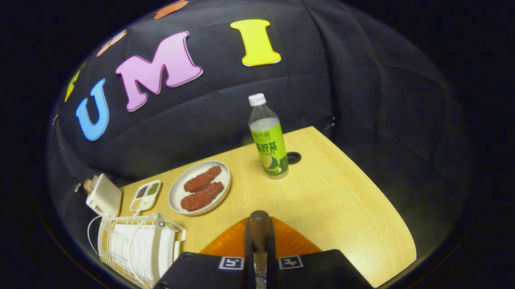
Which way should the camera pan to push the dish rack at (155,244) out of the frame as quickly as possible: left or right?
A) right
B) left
A
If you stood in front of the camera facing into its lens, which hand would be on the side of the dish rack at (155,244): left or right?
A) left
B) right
B
